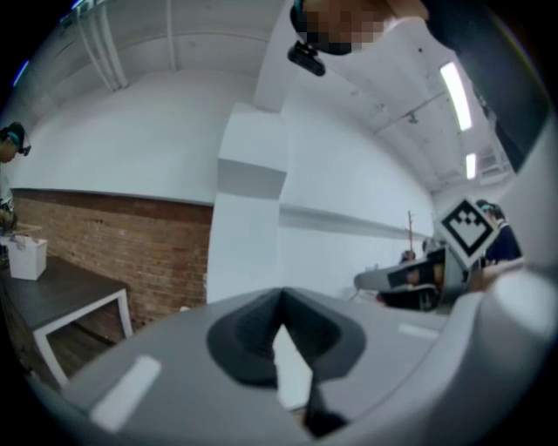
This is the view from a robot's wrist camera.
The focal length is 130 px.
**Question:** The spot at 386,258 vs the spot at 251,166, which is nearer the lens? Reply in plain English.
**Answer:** It's the spot at 251,166.

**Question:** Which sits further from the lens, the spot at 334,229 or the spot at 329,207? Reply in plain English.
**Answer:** It's the spot at 334,229.

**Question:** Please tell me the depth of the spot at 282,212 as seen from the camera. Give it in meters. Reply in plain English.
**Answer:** Somewhere near 1.07 m.

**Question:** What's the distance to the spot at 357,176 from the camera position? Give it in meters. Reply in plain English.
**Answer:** I'd estimate 1.29 m.

